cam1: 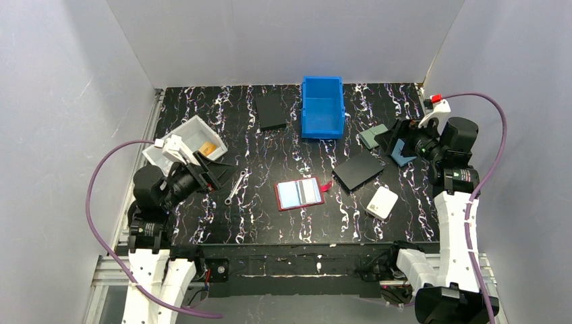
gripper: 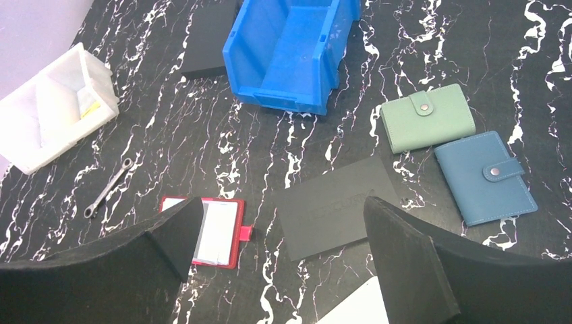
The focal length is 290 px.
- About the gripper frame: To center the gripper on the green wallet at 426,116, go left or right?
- Right!
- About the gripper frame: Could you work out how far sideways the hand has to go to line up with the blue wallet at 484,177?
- Around 9.5 in right.
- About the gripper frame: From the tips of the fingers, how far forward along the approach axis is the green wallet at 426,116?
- Approx. 8.6 in.
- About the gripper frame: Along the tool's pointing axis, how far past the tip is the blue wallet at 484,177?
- The blue wallet at 484,177: 5.0 in.
